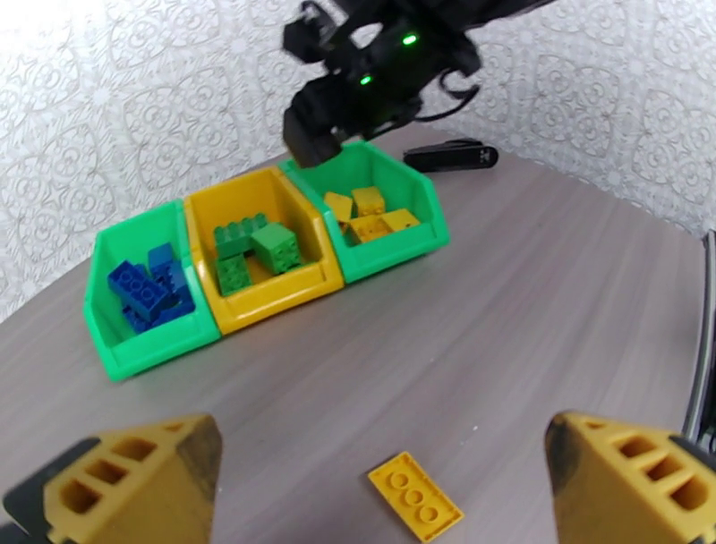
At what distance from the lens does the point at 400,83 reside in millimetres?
247

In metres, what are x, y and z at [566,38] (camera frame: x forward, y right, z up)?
(0.486, 0.330, 0.383)

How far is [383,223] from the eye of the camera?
0.40 m

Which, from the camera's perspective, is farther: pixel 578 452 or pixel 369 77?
pixel 369 77

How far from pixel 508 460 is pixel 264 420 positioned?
0.615ft

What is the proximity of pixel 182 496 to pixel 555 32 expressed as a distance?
721 mm

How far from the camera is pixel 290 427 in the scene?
10.20 inches

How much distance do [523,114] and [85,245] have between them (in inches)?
31.61

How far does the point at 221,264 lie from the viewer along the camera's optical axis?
36.9cm

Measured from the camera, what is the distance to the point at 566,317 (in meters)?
0.33

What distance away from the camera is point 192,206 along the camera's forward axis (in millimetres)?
368

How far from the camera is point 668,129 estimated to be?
1.408ft

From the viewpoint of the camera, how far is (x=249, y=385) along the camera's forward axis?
0.946ft

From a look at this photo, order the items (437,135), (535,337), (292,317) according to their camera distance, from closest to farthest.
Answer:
(535,337) → (292,317) → (437,135)

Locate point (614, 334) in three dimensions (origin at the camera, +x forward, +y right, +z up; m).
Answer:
(0.303, 0.235, -0.072)

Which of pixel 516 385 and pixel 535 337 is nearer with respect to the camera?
pixel 516 385

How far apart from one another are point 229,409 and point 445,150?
0.46 meters

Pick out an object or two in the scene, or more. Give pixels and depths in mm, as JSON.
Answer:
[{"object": "table", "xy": [538, 295], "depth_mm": 351}, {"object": "lone yellow brick", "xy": [415, 495], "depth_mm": 208}]
